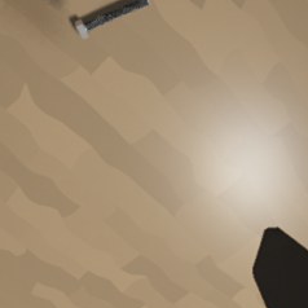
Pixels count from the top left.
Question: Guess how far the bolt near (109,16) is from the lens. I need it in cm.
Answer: 17.7 centimetres

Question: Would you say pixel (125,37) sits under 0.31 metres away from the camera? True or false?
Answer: true

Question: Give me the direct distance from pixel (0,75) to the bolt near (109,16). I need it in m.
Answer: 0.071 metres

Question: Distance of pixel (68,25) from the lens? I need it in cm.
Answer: 18.3 centimetres

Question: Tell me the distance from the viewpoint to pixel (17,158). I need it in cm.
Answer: 20.9 centimetres

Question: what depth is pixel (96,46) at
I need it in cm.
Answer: 18.9 centimetres

